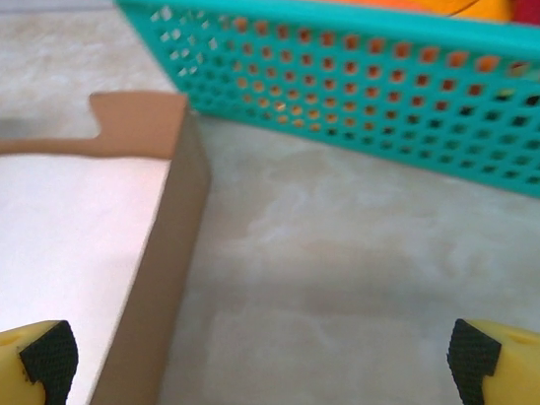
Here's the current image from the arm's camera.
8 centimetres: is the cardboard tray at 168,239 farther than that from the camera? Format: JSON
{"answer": true}
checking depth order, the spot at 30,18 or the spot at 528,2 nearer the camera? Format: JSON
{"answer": "spot at 528,2"}
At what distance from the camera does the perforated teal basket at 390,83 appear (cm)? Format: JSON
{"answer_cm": 17.2}
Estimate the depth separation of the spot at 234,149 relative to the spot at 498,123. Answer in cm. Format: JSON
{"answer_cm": 8.3}
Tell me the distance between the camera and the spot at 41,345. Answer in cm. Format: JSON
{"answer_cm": 8.1}
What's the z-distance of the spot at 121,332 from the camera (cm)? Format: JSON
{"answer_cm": 13.6}
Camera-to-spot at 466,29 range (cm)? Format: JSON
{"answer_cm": 12.9}
